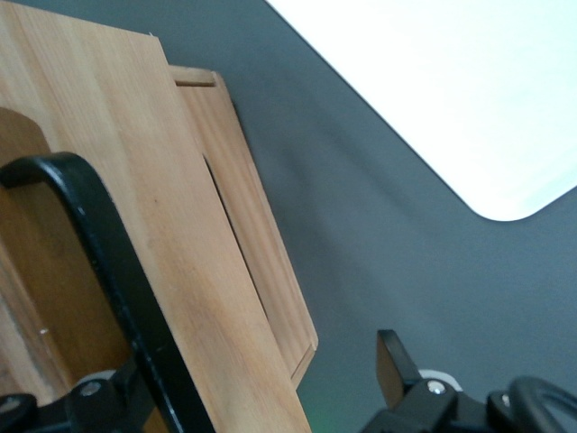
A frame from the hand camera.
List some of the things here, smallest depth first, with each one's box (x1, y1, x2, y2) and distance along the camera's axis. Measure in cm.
wooden drawer cabinet: [0, 2, 317, 432], 19.8 cm
white board: [268, 0, 577, 221], 28.2 cm

